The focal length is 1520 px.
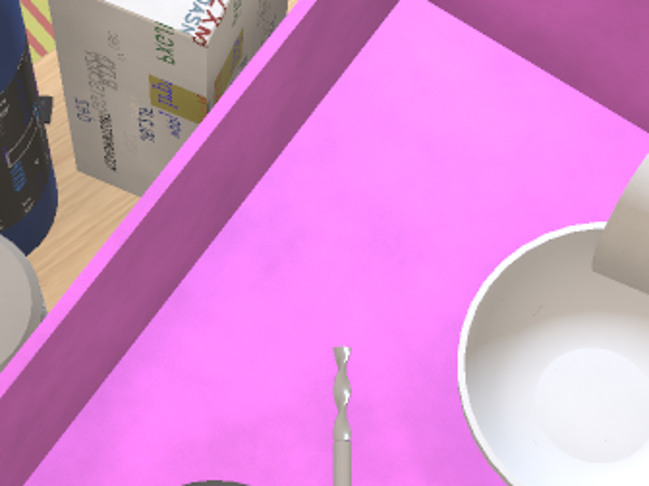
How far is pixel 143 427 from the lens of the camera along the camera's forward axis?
27.04 inches

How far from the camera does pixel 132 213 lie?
23.66 inches

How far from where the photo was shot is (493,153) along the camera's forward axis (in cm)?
75.5

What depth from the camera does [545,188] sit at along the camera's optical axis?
75.0 cm

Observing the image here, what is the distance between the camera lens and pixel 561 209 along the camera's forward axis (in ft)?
2.447

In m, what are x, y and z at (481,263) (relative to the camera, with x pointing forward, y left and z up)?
(0.732, -0.074, -0.010)

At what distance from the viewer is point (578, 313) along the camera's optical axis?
0.716 meters

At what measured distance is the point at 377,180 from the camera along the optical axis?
74.5 cm

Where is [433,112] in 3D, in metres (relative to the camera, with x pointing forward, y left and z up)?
(0.761, -0.053, 0.063)

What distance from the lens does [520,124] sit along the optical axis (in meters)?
0.762

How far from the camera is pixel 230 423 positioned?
69.1 cm

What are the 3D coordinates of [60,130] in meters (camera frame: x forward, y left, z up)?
(0.746, 0.129, 0.056)
